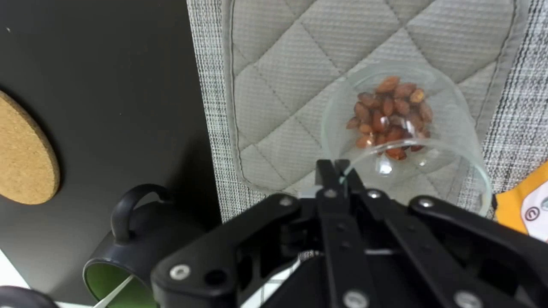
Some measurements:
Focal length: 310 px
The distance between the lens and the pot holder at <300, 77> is 0.26 m.
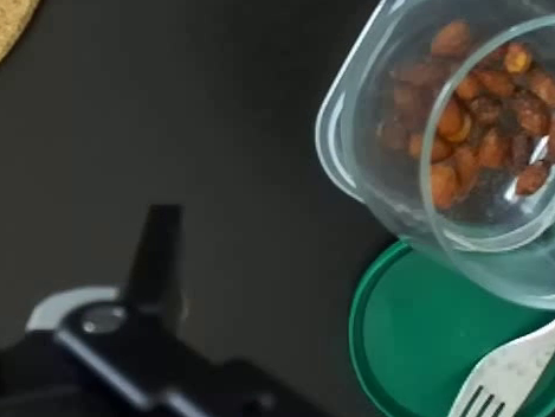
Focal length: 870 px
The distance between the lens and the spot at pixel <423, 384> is 0.35 m.
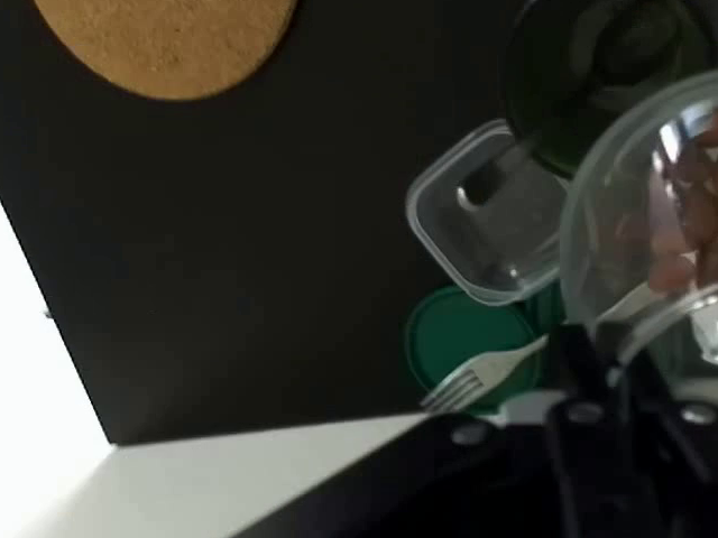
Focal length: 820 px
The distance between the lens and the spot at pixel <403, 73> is 0.47 m.
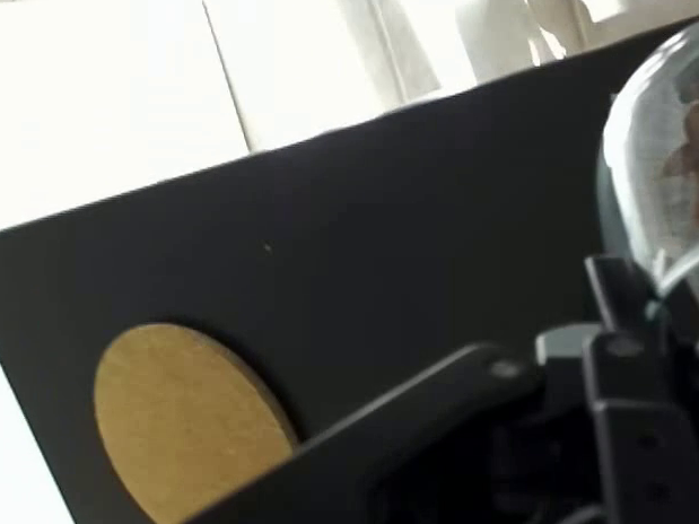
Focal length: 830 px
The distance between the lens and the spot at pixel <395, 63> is 1.26 m.
